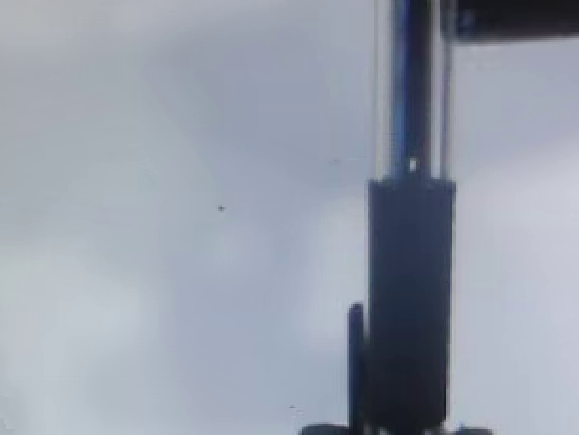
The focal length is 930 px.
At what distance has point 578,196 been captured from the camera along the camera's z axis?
1.094 feet

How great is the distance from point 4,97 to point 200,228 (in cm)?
7.6

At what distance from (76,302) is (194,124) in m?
0.073

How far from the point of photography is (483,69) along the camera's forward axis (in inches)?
13.00

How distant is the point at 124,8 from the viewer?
323 mm

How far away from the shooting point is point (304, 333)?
0.329 meters

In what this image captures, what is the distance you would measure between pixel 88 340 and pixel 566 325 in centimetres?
17.0

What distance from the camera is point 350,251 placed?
329mm

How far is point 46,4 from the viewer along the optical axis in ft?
1.056

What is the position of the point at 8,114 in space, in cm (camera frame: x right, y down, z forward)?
(-9.2, -3.4, 32.2)

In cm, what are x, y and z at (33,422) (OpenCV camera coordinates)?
(-8.6, 7.0, 32.5)

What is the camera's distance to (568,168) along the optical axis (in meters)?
0.333

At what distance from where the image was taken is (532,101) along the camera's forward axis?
1.088 ft

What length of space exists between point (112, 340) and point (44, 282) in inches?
1.18

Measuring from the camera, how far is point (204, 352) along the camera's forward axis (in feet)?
1.074

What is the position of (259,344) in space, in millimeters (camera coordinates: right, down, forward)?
(-11, 45, 328)

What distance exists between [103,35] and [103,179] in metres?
0.048

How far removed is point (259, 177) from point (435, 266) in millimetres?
229
